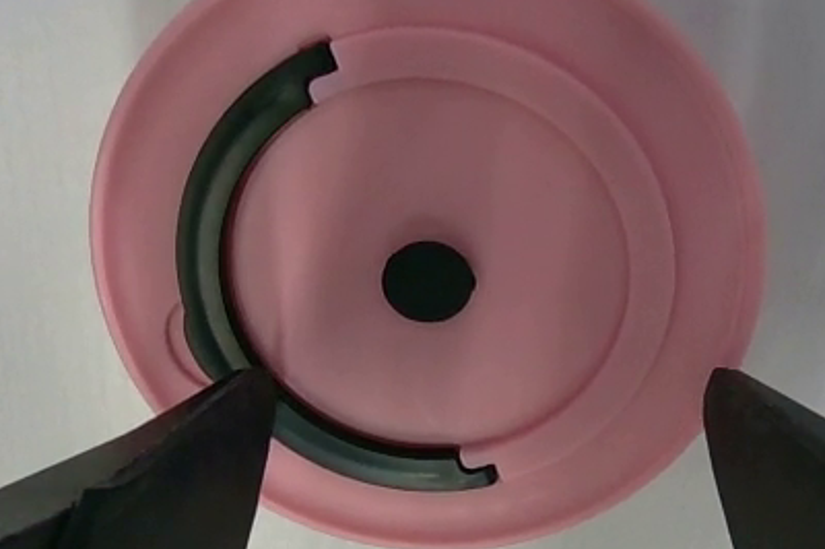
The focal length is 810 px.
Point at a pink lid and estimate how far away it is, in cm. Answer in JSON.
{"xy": [512, 114], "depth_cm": 13.1}
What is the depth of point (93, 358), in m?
0.174
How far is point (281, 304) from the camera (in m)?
0.142
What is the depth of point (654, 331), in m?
0.141
